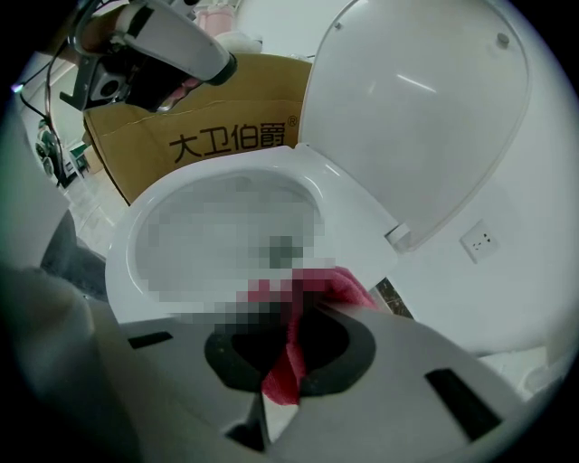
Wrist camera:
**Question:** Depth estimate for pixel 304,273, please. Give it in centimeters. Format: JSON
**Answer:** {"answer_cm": 10.3}

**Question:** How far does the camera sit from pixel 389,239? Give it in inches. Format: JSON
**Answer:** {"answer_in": 6.6}

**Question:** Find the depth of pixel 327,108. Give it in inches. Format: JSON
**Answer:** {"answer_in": 9.0}

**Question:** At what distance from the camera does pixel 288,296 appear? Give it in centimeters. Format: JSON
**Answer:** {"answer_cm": 9.8}

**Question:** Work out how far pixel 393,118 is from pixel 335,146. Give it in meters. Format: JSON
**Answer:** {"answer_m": 0.129}

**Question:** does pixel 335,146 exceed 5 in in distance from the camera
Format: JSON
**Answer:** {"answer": true}

